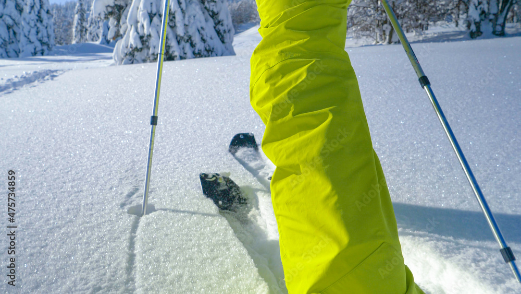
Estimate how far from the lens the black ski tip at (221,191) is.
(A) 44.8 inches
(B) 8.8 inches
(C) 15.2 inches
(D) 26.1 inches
(A) 44.8 inches
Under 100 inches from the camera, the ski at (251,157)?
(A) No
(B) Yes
(B) Yes
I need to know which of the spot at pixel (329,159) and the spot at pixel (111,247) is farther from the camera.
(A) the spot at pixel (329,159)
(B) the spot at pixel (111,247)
(B) the spot at pixel (111,247)
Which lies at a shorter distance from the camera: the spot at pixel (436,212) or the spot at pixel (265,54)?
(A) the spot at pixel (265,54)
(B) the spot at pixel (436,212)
(A) the spot at pixel (265,54)
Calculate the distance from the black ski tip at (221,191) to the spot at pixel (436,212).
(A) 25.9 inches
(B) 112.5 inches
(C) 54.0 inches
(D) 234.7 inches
(A) 25.9 inches
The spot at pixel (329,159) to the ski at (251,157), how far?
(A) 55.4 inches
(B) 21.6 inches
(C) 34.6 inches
(C) 34.6 inches
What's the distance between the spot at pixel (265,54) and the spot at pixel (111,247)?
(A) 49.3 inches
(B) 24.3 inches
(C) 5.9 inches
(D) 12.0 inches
(B) 24.3 inches
